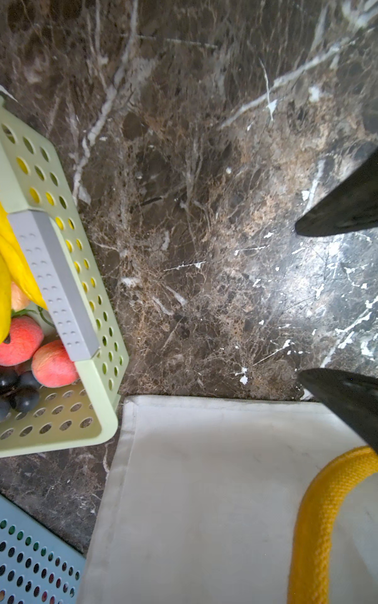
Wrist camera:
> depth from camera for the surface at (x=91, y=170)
~161 millimeters.
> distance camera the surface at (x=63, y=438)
~146 millimeters.
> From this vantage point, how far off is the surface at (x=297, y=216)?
~169 millimeters.
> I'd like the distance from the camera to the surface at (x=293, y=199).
~165 millimeters.
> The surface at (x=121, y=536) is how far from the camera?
~149 millimeters.
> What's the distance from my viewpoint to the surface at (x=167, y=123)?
~150 millimeters.
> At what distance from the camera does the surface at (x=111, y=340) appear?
~177 millimeters.
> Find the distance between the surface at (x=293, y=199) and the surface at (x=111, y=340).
~177 millimeters.
